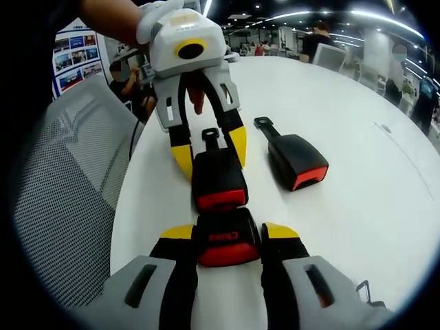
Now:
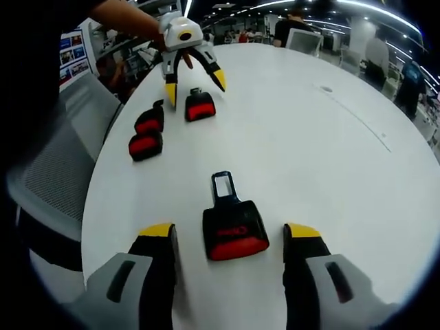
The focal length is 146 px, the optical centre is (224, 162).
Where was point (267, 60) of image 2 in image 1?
[313, 80]
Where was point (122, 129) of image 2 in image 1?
[145, 173]
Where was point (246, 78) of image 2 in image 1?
[313, 106]
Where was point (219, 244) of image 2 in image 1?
on the gripper
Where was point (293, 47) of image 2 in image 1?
[320, 64]
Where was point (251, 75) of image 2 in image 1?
[315, 102]
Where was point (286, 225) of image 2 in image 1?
on the gripper
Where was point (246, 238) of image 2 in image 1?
on the gripper
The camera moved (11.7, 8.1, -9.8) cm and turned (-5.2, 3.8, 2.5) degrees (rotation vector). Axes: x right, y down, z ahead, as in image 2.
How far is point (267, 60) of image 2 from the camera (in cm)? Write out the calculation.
Match in image 1: (313, 80)
Lens distortion: too large to triangulate
Depth by eye ≈ 52.8 cm
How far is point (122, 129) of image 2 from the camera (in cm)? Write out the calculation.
Match in image 1: (145, 173)
Lens distortion: too large to triangulate
Depth by eye ≈ 27.4 cm
